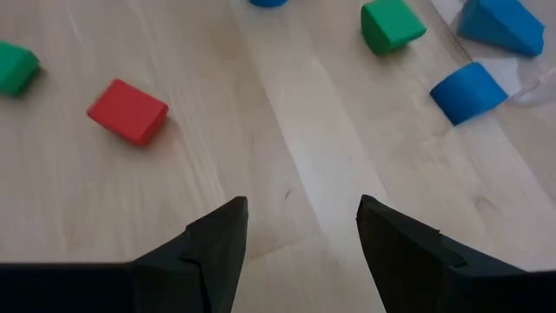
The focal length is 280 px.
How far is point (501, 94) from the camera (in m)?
0.179
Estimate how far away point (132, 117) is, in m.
0.166
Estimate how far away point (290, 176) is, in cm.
17.6
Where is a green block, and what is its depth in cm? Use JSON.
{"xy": [18, 59], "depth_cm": 17.9}
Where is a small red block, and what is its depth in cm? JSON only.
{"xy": [126, 109], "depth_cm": 16.8}
